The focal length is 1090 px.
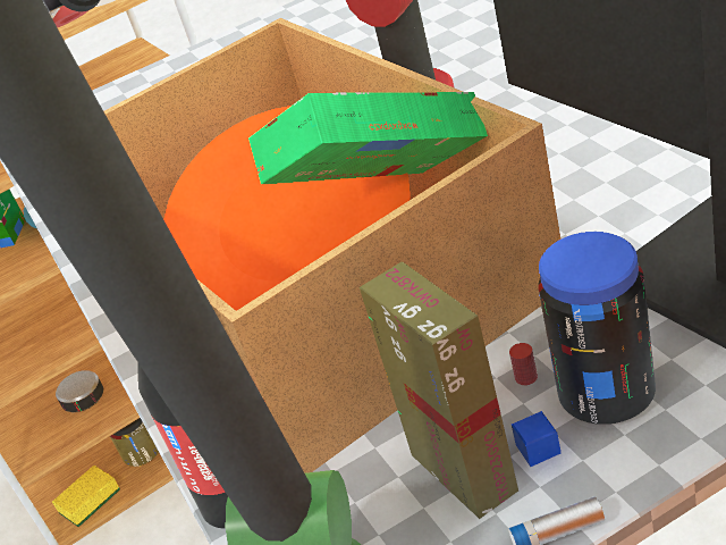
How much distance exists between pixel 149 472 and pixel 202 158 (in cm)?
125.4

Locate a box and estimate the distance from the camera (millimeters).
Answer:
(364,135), 841 millimeters

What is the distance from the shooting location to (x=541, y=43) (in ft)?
3.234

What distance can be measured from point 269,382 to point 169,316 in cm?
29.0

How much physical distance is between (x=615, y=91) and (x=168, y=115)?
1.489 ft

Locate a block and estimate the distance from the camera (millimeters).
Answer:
(535, 438), 807 millimeters

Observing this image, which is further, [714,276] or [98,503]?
[98,503]

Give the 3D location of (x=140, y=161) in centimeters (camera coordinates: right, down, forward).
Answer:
(-22.8, -11.3, 112.1)

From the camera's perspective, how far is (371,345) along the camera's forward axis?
2.809ft

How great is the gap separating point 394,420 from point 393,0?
1.574ft

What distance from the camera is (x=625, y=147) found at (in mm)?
1123

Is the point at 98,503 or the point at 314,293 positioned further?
the point at 98,503

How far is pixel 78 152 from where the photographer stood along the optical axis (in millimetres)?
450

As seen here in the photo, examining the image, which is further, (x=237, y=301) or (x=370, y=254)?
(x=237, y=301)

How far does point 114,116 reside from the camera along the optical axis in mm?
1085

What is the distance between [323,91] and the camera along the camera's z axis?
45.35 inches

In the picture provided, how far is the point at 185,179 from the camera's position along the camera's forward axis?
1036 mm

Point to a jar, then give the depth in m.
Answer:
[597,327], 0.769 m

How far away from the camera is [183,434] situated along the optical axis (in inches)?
30.83

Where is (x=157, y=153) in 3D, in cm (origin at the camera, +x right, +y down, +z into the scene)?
(-21.2, -12.2, 112.9)
